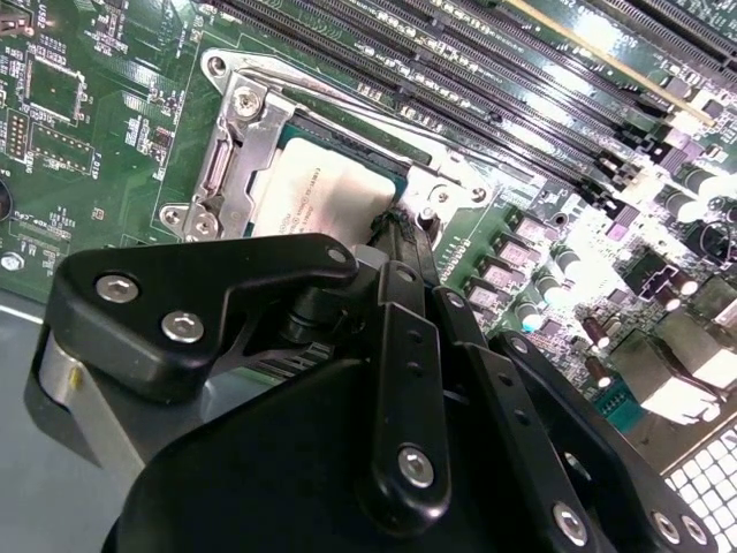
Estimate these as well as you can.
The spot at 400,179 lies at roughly 6.0 inches from the camera.
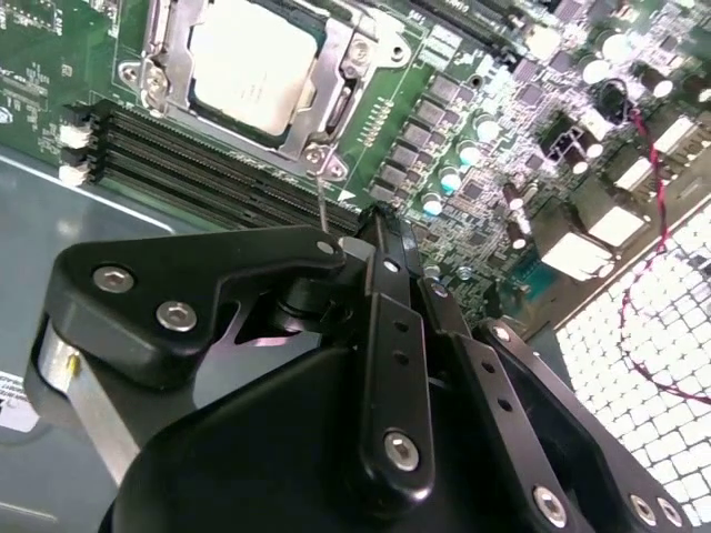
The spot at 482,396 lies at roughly 3.3 inches from the camera.
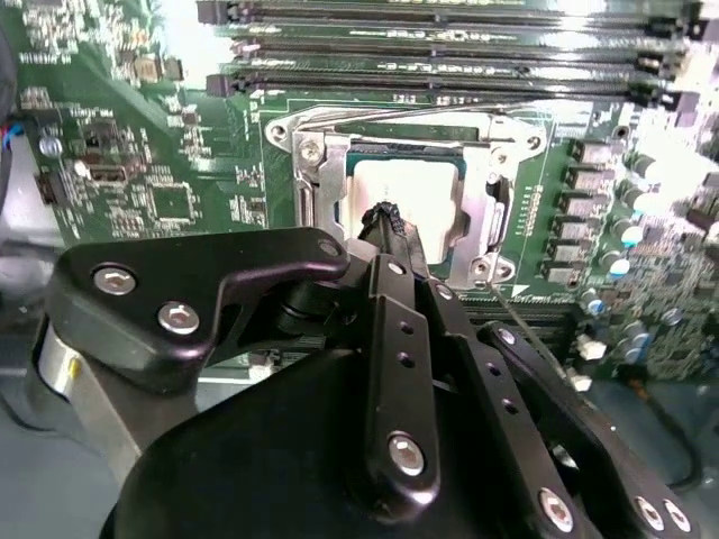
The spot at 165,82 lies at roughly 6.2 inches from the camera.
